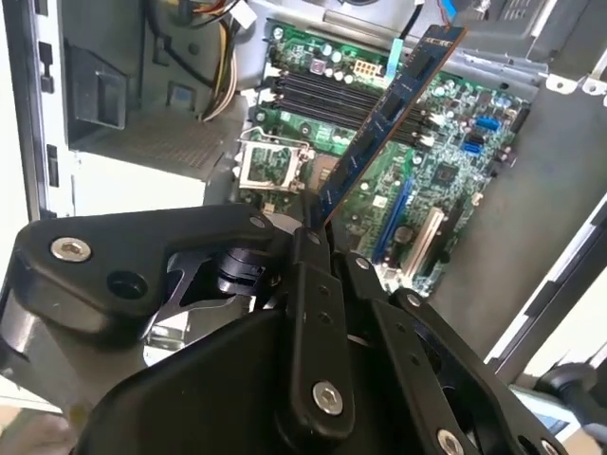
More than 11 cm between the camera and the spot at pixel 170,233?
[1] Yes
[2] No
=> [2] No
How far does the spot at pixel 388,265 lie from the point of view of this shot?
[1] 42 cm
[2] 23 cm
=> [1] 42 cm
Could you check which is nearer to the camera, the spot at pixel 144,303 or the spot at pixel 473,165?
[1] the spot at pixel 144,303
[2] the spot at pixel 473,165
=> [1] the spot at pixel 144,303
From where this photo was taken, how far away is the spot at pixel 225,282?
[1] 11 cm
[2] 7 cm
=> [1] 11 cm
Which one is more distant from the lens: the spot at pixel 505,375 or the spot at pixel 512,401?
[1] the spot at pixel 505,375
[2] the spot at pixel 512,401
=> [1] the spot at pixel 505,375
